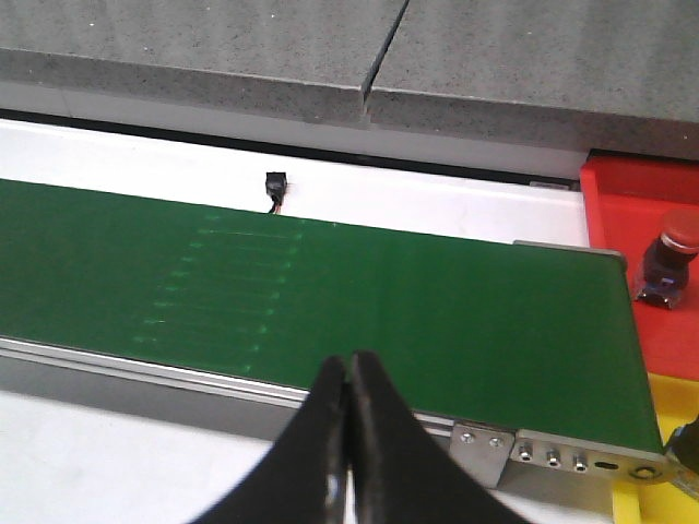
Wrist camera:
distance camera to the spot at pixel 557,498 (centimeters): 33
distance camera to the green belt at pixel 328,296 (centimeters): 36
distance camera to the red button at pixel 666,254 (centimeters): 41
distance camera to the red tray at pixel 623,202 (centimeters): 54
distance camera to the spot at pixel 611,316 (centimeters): 35
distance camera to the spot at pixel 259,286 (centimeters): 37
